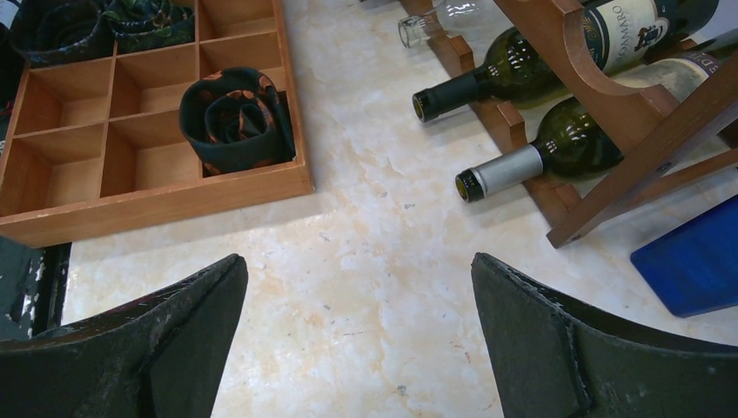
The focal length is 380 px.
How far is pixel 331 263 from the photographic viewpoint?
12.86 inches

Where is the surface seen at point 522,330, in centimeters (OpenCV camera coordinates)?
(4.2, 3.2, 10.2)

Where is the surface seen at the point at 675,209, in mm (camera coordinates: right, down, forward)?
(278, -2, 337)

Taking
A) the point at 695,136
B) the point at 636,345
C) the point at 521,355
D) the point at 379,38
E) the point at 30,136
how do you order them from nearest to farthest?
the point at 636,345 → the point at 521,355 → the point at 695,136 → the point at 30,136 → the point at 379,38

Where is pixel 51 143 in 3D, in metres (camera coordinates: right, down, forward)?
(-0.301, -0.065, 0.353)

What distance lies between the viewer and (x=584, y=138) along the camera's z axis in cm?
30.7

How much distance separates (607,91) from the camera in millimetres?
228

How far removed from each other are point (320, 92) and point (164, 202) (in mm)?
196

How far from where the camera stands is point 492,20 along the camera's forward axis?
0.450 meters

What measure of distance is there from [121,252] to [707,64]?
1.710ft

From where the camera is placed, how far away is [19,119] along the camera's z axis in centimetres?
34.6

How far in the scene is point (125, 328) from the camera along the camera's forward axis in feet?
0.255

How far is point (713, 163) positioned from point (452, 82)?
231mm

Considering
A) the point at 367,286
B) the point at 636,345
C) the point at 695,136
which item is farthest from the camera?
the point at 367,286

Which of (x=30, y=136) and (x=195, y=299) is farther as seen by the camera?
(x=30, y=136)

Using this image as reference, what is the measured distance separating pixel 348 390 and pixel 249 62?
0.344 m

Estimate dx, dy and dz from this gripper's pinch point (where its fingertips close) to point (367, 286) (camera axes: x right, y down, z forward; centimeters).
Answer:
(0.3, 4.2, 16.8)

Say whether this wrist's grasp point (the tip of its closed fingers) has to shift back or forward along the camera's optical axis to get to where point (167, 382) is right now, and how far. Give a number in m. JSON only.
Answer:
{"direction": "back", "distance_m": 0.060}

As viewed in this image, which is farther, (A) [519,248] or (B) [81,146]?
(B) [81,146]

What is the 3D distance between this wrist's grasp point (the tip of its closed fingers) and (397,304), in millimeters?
172

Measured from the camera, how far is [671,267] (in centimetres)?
28.1

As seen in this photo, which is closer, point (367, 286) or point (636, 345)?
point (636, 345)

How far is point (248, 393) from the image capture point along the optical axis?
283 millimetres

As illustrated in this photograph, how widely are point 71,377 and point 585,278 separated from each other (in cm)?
34.3

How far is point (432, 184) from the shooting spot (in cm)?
35.7

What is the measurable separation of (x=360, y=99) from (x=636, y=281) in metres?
0.308

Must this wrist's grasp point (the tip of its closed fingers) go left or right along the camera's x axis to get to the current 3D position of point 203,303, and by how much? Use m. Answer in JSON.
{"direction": "left", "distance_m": 0.044}
